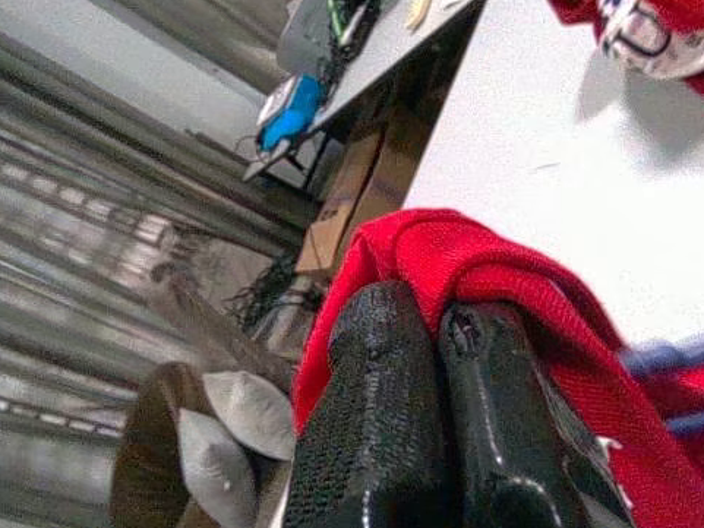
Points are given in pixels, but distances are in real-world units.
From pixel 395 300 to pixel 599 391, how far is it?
0.036 m

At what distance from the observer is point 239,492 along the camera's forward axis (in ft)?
4.430

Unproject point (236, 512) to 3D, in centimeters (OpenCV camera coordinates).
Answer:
(-26.1, 56.3, 134.3)

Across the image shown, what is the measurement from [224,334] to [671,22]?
122.5cm

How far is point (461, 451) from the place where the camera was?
0.063 metres

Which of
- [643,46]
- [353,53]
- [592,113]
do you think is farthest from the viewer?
[353,53]

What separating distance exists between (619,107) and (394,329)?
1.513 ft

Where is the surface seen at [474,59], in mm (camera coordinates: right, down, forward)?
(166, -277, 783)

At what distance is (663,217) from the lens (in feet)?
1.238

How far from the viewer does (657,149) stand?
405mm

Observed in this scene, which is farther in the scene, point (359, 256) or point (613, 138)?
point (613, 138)

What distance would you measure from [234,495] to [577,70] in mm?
1170

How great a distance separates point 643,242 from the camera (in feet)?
1.258

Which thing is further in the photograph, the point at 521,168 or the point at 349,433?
the point at 521,168

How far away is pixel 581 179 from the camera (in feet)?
1.542

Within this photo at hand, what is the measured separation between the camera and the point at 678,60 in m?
0.379

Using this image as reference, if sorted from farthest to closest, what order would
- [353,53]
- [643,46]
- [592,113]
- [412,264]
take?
[353,53] → [592,113] → [643,46] → [412,264]

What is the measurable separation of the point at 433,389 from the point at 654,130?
1.383 ft

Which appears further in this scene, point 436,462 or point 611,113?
point 611,113

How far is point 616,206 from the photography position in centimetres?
41.9

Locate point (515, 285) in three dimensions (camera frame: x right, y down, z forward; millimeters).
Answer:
(23, 3, 83)

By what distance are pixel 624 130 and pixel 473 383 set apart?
1.458 ft

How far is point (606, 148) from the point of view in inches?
18.01
